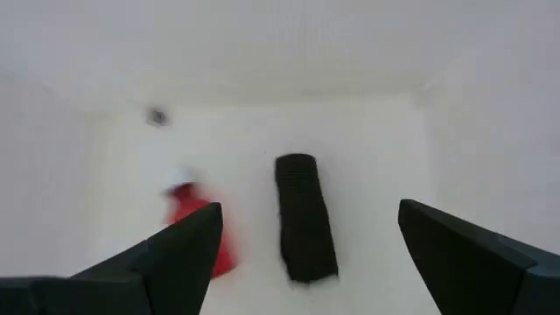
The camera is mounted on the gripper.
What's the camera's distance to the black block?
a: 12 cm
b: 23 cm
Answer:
b
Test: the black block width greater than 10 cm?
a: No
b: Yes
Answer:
a
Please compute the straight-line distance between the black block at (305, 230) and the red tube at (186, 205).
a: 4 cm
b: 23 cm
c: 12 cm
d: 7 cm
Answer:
c
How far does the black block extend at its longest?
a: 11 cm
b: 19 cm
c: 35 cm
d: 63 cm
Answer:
a
